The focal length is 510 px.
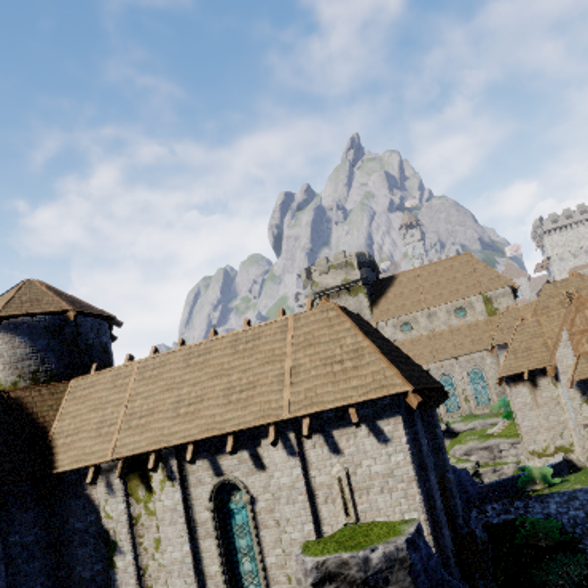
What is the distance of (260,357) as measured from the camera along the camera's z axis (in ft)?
51.4

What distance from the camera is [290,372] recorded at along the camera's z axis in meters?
14.7

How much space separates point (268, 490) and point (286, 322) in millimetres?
5092

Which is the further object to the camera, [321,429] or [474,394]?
[474,394]

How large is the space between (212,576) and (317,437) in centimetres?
517

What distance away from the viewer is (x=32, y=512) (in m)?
16.1

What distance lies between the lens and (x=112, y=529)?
51.0ft

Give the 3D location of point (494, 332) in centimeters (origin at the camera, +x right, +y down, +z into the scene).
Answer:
(1999, 407, 4900)

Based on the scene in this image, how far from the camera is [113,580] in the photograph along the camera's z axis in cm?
1523

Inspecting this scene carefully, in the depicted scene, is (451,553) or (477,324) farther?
(477,324)

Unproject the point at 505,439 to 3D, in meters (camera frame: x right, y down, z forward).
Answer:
(15.04, 10.43, 34.28)

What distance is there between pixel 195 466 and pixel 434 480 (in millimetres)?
6985

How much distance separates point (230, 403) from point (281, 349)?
7.23 ft

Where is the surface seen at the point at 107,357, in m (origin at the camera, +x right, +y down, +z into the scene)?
(-7.69, 2.82, 21.73)

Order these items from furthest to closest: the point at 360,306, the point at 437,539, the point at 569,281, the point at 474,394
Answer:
the point at 360,306 → the point at 474,394 → the point at 569,281 → the point at 437,539

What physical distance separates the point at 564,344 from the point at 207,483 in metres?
22.0

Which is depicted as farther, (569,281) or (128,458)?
(569,281)

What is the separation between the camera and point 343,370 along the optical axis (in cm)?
1387

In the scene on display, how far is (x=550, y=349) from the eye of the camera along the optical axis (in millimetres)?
30487

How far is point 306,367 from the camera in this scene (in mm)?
14522

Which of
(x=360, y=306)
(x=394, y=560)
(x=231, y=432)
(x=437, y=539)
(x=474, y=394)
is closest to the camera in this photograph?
(x=394, y=560)

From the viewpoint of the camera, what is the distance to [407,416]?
13439mm

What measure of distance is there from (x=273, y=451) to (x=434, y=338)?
134 ft
